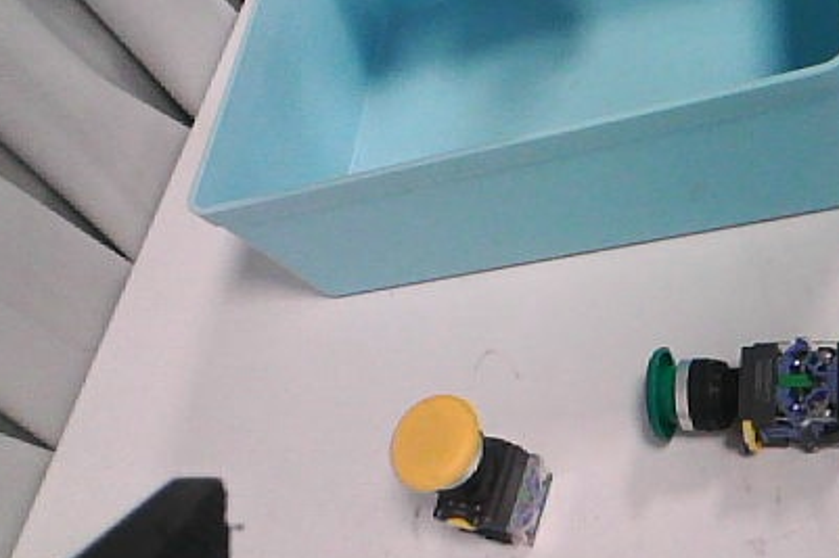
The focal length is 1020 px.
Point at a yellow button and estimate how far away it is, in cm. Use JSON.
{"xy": [436, 442], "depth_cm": 37.8}
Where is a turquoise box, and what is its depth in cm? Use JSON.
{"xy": [436, 118], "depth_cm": 58.6}
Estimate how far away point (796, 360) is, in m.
0.383
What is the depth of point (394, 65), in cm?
62.6
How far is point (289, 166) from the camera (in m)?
0.540
